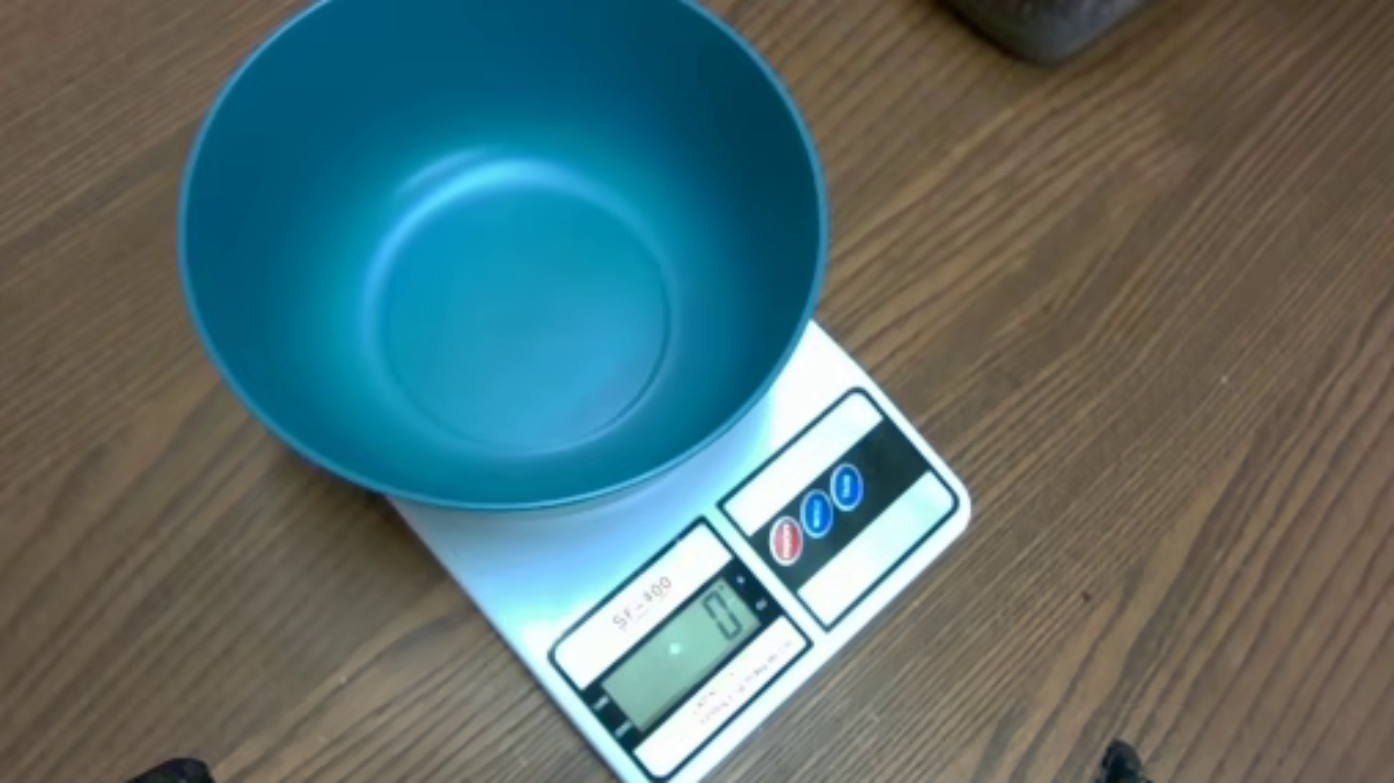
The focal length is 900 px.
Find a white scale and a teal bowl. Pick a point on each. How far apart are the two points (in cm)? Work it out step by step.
White scale: pixel (675, 594), depth: about 28.9 cm
Teal bowl: pixel (504, 210), depth: about 31.2 cm
Offset in the image plane: about 14.5 cm
Depth offset = 31.2 - 28.9 = 2.3 cm
Distance = sqrt(offset in the image plane^2 + depth offset^2) = sqrt(14.5^2 + 2.3^2) = 14.7 cm
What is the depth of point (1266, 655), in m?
0.314
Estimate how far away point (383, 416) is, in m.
0.285
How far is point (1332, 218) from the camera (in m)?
0.371
